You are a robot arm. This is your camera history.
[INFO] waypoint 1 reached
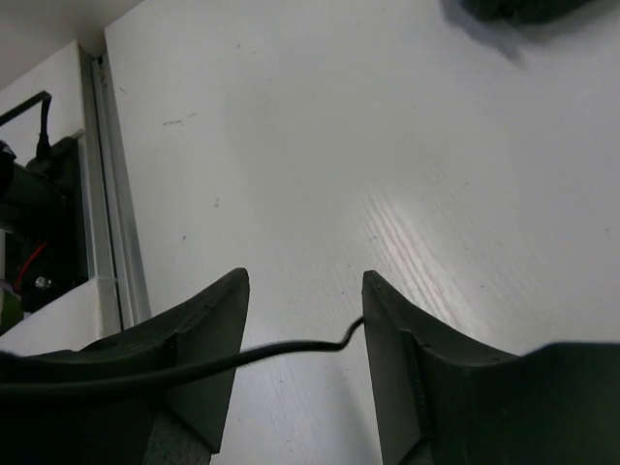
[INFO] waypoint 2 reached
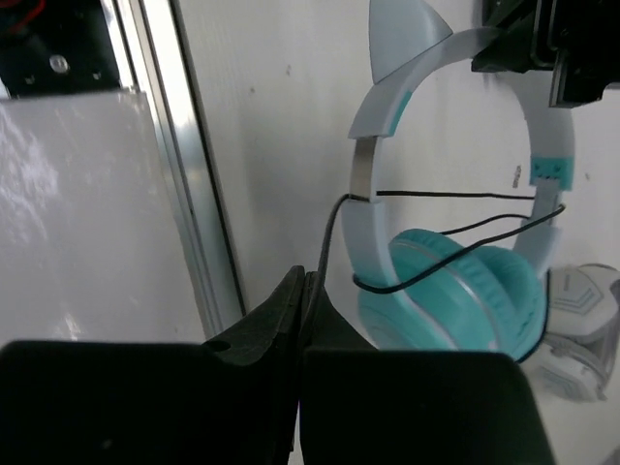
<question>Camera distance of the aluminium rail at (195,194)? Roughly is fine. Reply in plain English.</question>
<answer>The camera is 31cm from the aluminium rail at (195,194).</answer>
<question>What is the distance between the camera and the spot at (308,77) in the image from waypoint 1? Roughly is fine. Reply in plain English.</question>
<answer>It's about 35cm away.</answer>
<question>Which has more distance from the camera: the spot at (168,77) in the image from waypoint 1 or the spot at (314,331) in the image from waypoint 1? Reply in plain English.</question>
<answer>Looks like the spot at (168,77) in the image from waypoint 1.</answer>
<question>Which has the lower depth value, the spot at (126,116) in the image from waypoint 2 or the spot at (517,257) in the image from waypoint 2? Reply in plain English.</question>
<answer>The spot at (517,257) in the image from waypoint 2 is in front.</answer>
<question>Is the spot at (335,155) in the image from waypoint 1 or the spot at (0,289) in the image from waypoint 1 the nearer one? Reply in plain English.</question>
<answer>Looks like the spot at (335,155) in the image from waypoint 1.</answer>
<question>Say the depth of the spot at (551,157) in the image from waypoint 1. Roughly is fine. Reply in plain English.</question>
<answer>Approximately 24cm.</answer>
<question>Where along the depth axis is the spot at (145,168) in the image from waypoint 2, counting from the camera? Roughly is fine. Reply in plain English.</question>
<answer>Its depth is about 29cm.</answer>
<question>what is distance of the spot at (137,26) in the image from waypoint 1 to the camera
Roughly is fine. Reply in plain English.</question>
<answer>Roughly 50cm.</answer>
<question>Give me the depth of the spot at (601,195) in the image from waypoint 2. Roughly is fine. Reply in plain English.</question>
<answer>It's roughly 60cm from the lens.</answer>
